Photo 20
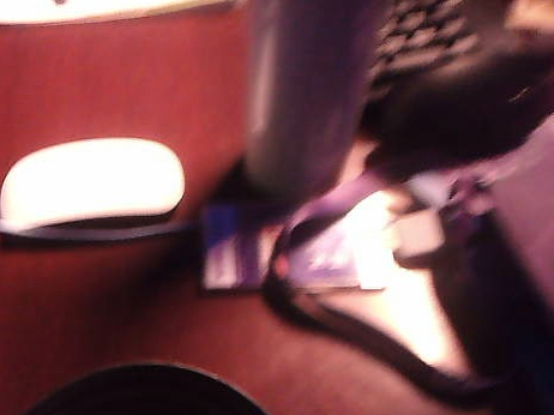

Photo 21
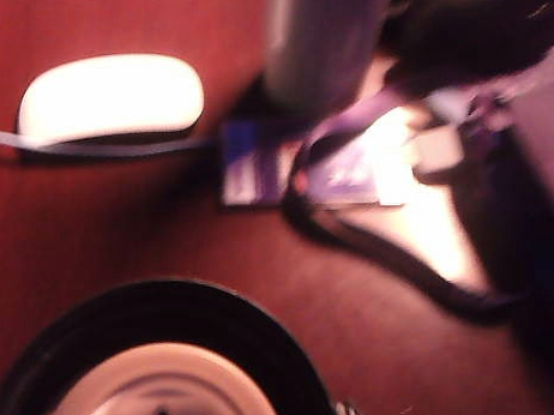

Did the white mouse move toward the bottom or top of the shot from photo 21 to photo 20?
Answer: bottom
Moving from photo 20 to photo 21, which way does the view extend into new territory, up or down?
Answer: down
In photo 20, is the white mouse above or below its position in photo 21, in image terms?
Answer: below
